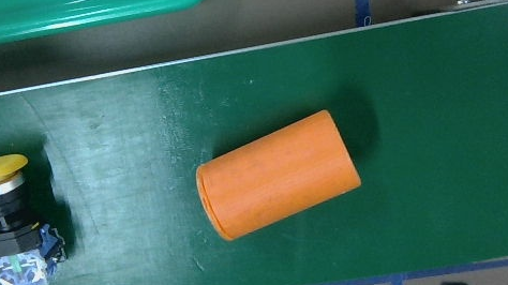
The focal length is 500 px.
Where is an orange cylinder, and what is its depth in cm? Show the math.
Position in the image: (289, 170)
Edge pixels: (205, 208), (344, 146)
Size in pixels = √((344 - 205)² + (208 - 146)²) = 152 px
Real size ≈ 8.1 cm
Depth = focal length · real size / size in pixels = 500 · 8.1 / 152 = 26.6 cm
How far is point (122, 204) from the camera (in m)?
0.30
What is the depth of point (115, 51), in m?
0.36
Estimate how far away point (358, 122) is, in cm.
28.9
